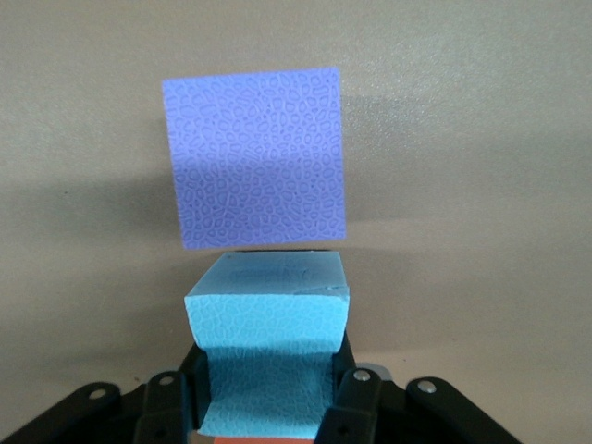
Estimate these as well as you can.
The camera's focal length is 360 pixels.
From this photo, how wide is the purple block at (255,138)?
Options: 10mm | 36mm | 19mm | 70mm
70mm
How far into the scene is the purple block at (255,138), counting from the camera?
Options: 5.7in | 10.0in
5.7in
